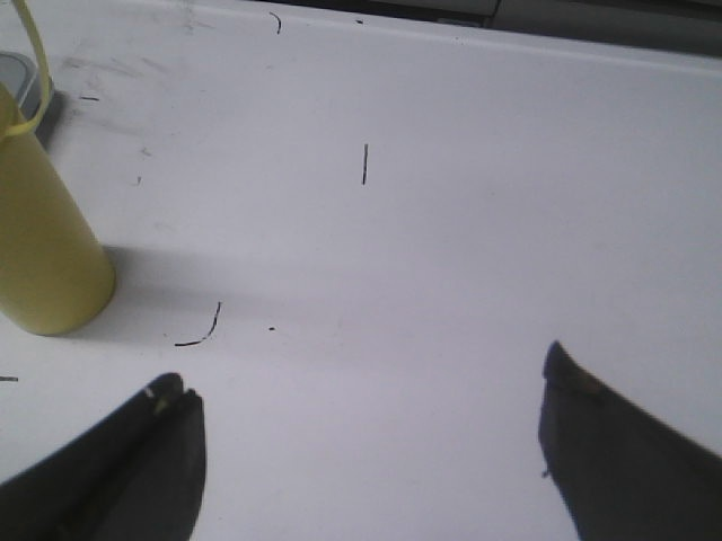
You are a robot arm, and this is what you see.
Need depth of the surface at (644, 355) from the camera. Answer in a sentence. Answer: The surface at (644, 355) sits 363 mm from the camera.
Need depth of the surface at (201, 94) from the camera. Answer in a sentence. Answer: The surface at (201, 94) sits 435 mm from the camera.
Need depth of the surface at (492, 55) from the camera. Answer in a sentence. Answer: The surface at (492, 55) sits 493 mm from the camera.
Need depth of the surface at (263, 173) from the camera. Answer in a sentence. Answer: The surface at (263, 173) sits 403 mm from the camera.
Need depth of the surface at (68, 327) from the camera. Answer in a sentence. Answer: The surface at (68, 327) sits 327 mm from the camera.
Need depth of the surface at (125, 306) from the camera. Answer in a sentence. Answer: The surface at (125, 306) sits 343 mm from the camera.
